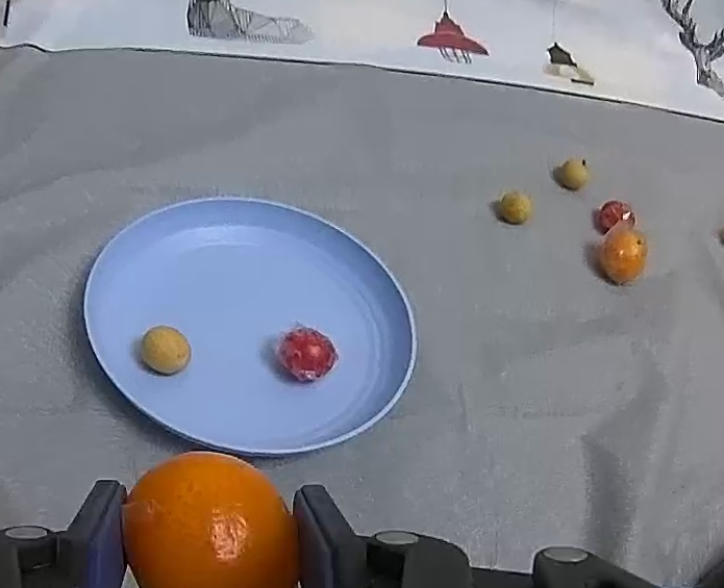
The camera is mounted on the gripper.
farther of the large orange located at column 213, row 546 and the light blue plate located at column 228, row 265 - The light blue plate
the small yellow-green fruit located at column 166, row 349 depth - 42.3 cm
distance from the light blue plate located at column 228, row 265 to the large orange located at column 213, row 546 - 38.8 cm
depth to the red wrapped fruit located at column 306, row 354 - 44.5 cm
